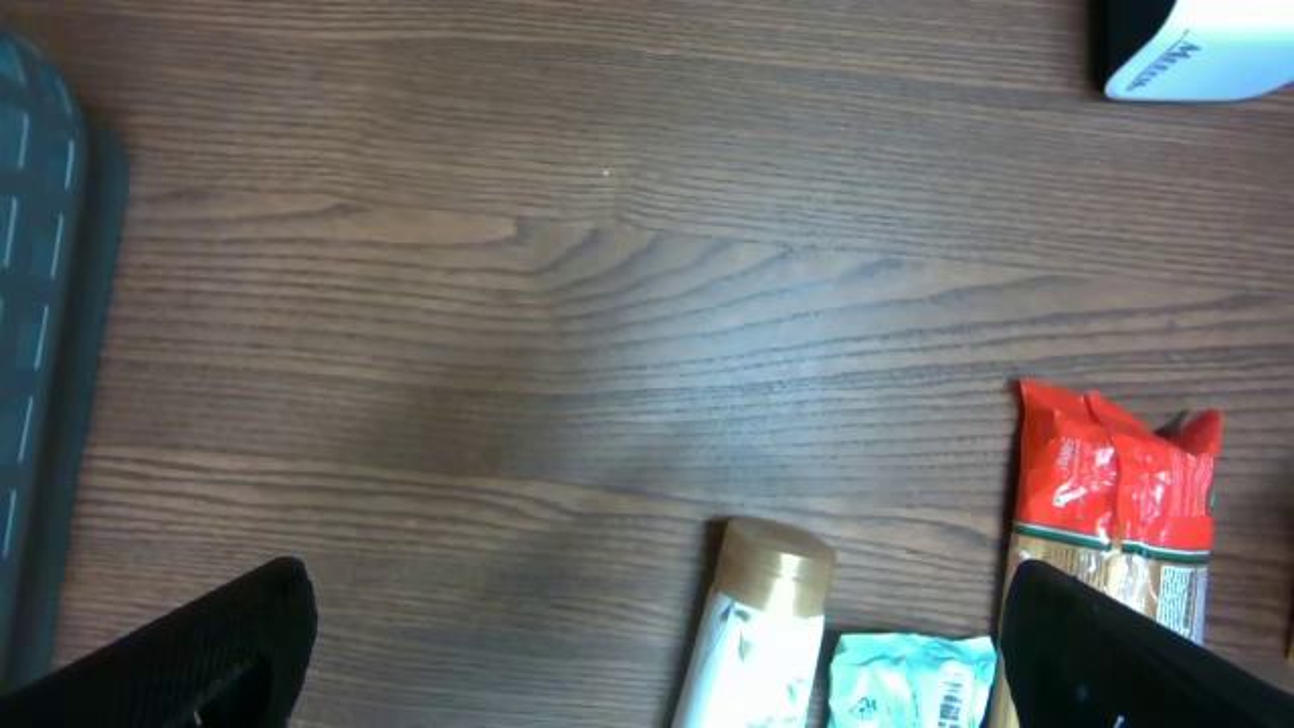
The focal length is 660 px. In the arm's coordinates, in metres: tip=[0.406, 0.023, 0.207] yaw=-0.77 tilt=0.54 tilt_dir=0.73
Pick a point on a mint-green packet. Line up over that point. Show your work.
Mint-green packet: pixel (910, 678)
Going straight down, the gripper lands at: (626, 475)
Offset right in the image ≈ 0.125 m
Offset up in the image ≈ -0.085 m
Image right, in the arm's axes = (cos(yaw), sin(yaw)) = (cos(-0.77), sin(-0.77)) = (0.718, -0.696)
Image up, in the arm's axes = (-sin(yaw), cos(yaw)) = (0.696, 0.718)
Move = offset right × image right + offset up × image up = 0.125 × (0.718, -0.696) + (-0.085) × (0.696, 0.718) = (0.031, -0.148) m
Target = tip + move = (0.406, 0.023) + (0.031, -0.148) = (0.437, -0.125) m
Length of the move = √(0.031² + (-0.148)²) = 0.151 m
Already lined up (within 0.02 m)? 0.151 ≥ 0.02, so no
